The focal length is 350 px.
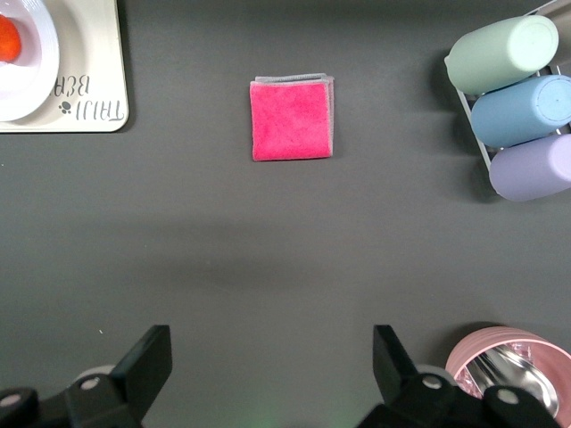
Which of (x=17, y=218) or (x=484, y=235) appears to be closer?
(x=484, y=235)

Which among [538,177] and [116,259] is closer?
[538,177]

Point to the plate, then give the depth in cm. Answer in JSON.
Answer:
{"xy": [31, 71], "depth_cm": 54.0}

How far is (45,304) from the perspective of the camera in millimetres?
635

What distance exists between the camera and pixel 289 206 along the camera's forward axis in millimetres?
561

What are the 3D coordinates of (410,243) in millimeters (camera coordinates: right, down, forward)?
(199, 47, 561)

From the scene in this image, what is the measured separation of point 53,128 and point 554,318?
88.6 centimetres

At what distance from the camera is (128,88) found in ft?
1.762

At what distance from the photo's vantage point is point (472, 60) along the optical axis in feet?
1.304

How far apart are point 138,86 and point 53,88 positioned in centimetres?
14.0

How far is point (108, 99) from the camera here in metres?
0.540

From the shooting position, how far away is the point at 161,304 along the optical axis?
0.619 meters

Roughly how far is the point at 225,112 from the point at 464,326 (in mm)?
534

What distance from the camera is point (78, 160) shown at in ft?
1.871

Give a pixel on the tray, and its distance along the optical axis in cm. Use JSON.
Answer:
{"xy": [88, 102], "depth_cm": 54.4}

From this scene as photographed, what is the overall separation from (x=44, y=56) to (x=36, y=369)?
1.890 feet

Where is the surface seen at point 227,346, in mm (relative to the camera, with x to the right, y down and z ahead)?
(-112, 240, 630)

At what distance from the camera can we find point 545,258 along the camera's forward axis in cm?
55.1

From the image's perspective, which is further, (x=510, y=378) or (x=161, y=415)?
(x=161, y=415)
